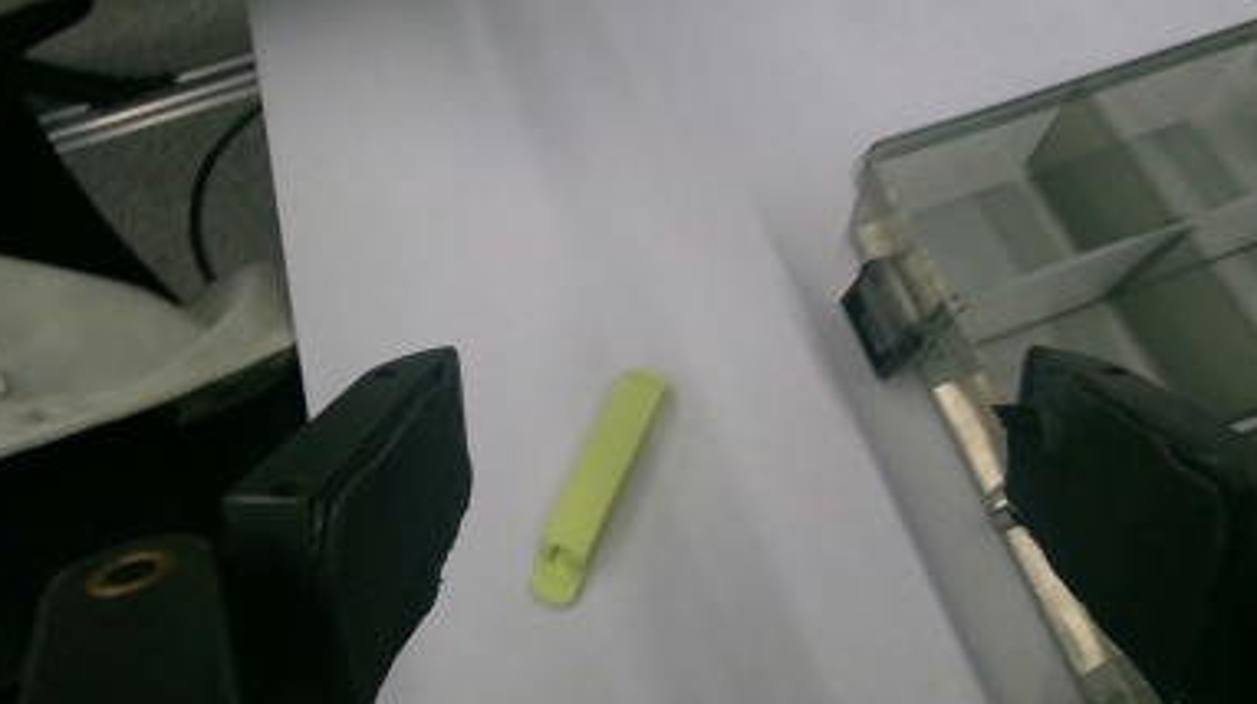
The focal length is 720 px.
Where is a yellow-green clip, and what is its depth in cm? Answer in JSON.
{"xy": [600, 488], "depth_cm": 19.2}
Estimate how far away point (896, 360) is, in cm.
19.1
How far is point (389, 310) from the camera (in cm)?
22.6
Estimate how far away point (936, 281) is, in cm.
17.2
